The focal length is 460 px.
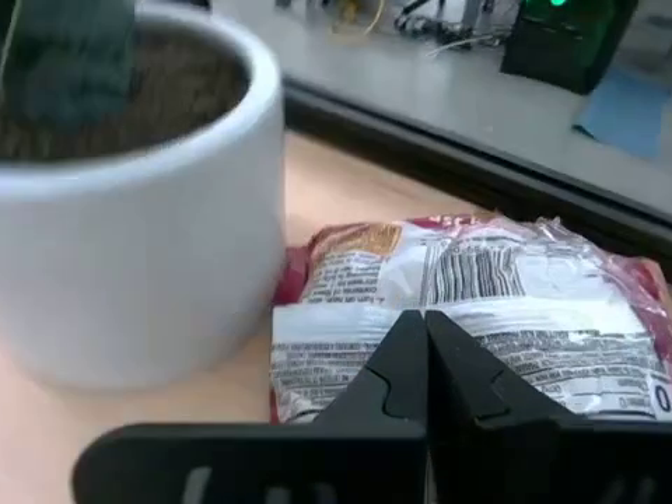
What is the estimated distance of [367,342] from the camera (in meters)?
0.13

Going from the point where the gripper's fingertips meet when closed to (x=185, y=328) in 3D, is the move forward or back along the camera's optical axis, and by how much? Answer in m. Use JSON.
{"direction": "forward", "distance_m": 0.023}

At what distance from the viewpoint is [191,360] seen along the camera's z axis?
130mm

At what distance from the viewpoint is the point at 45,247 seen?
10.4 centimetres

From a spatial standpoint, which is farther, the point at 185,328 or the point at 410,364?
the point at 185,328

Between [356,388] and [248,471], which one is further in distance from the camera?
[356,388]

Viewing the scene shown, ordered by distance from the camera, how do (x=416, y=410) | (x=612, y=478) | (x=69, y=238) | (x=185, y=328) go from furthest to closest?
(x=185, y=328)
(x=69, y=238)
(x=416, y=410)
(x=612, y=478)

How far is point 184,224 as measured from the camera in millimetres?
113

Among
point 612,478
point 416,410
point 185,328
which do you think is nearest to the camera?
point 612,478

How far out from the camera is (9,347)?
12.8 cm

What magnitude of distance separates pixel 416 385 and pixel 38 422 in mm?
101

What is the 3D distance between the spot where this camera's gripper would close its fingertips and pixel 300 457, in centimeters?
7.7

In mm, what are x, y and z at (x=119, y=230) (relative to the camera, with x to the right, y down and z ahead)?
(-48, -5, 106)

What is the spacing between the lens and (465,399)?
65 mm

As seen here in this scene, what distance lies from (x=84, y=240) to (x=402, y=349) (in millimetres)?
74

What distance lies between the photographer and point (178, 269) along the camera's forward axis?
0.395 feet

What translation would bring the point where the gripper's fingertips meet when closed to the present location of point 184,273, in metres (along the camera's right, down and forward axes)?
(-0.060, -0.013, 0.015)

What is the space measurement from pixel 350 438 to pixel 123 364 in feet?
0.36

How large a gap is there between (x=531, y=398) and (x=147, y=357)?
10.2 cm

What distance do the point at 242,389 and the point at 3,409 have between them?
0.06 m

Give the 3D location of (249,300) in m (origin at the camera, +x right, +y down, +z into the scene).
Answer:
(-0.026, 0.015, 0.142)

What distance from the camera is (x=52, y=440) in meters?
0.12

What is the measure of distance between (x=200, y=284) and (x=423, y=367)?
0.07 meters

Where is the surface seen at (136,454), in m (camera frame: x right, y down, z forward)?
(-0.015, 0.015, 0.035)

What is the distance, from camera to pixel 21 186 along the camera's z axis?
0.314 ft
